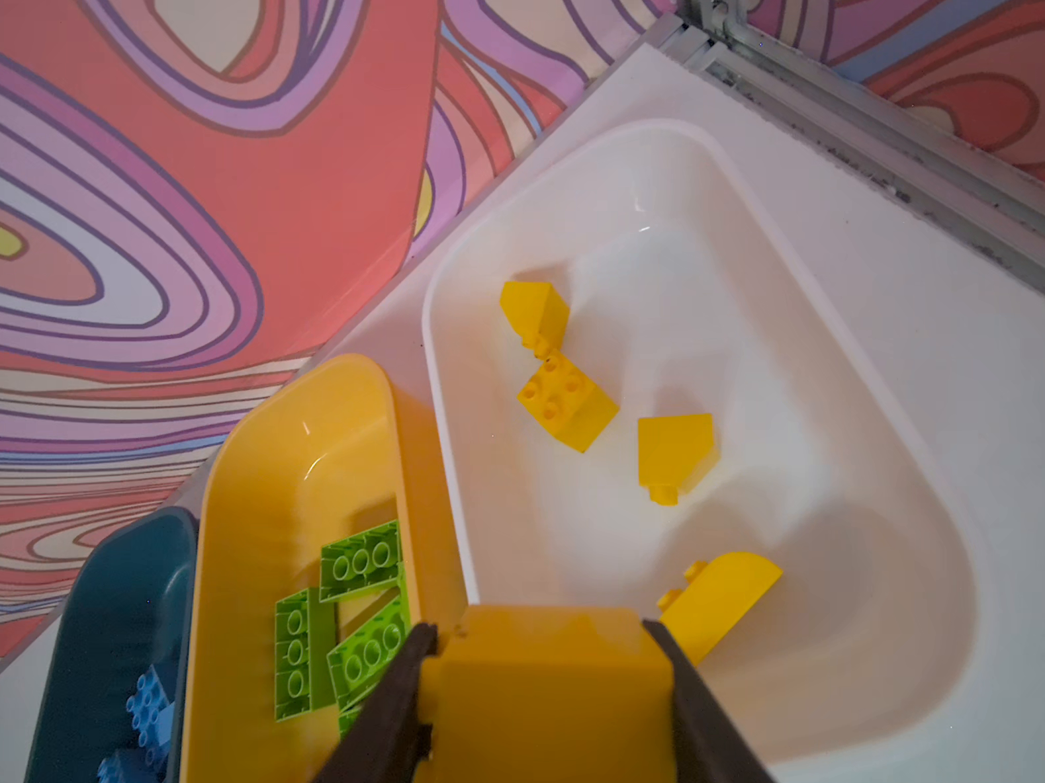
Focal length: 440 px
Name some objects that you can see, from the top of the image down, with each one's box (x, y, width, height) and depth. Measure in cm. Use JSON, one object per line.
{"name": "green toy block", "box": [320, 520, 82, 81], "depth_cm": 26.6}
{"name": "green toy block", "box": [274, 587, 62, 134], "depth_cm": 27.8}
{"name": "green toy block", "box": [328, 591, 82, 120], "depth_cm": 26.1}
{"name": "blue toy block", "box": [126, 663, 51, 108], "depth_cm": 32.1}

